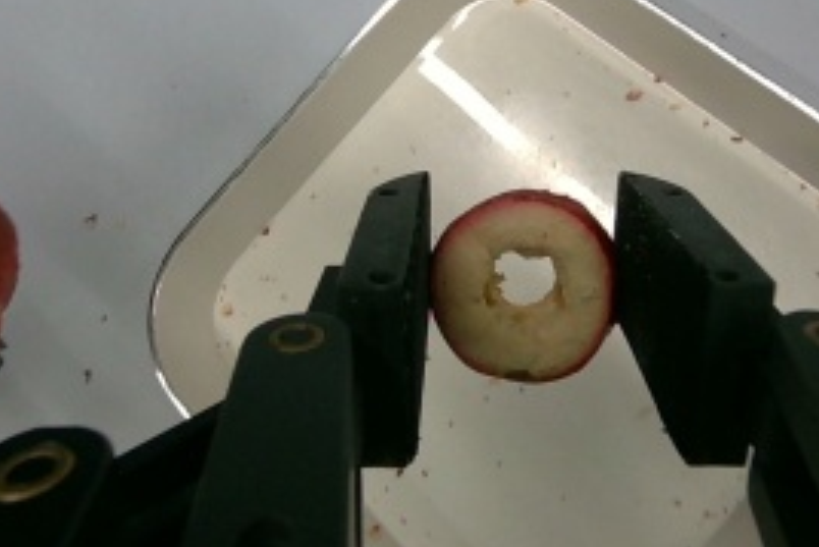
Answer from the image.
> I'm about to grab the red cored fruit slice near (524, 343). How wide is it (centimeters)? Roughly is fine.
2 cm
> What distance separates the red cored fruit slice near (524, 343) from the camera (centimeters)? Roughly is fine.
8 cm
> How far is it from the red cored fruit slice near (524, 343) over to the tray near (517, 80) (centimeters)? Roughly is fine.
11 cm
